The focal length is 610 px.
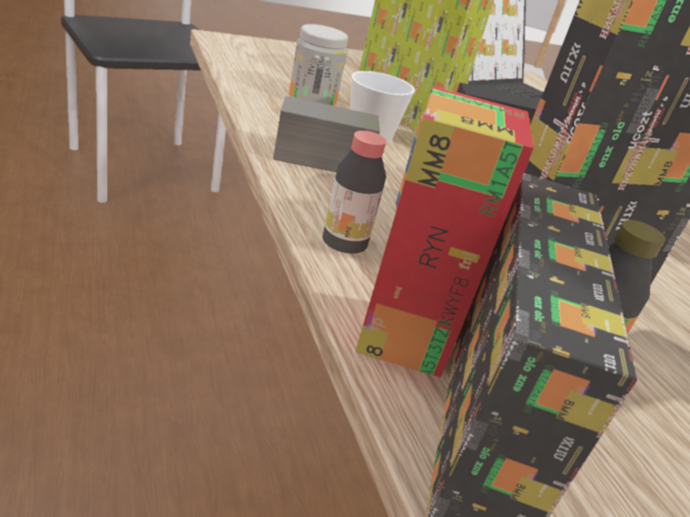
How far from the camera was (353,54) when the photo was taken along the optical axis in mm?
1222

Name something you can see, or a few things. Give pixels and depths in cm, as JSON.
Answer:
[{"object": "box", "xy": [533, 362], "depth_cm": 28.1}, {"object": "jar", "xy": [318, 64], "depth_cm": 87.7}]

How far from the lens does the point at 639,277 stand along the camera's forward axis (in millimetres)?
429

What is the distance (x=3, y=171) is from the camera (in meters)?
1.966

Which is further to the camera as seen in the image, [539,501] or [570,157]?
[570,157]

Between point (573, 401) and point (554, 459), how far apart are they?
3.9 cm

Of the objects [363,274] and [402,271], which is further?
[363,274]

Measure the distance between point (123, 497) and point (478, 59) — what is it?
1.052 metres

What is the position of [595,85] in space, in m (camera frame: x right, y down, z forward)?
(0.200, -0.138, 0.490)

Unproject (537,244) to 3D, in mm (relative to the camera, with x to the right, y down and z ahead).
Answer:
(113, -8, 359)

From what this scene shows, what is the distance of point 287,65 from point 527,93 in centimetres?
47.6

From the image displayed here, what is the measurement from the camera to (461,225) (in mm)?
407

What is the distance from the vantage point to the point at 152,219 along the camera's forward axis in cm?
191.4

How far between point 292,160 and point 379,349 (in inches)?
13.30

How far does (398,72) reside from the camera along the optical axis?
919 millimetres

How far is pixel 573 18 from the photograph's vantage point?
0.510 metres

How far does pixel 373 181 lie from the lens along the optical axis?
1.837 ft

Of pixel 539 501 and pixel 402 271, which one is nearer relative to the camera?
pixel 539 501
